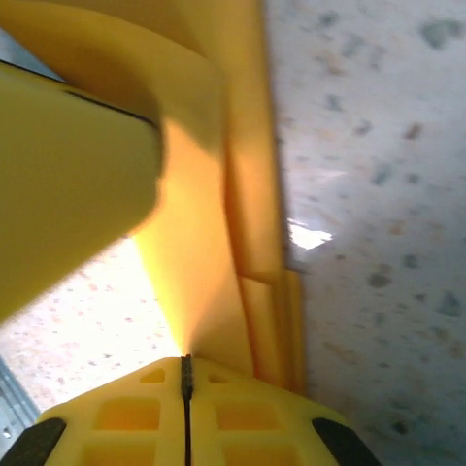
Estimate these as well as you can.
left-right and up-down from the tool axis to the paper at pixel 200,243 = 0.3 centimeters to the right; 3.4 centimeters up
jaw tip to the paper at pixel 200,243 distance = 3.5 centimeters
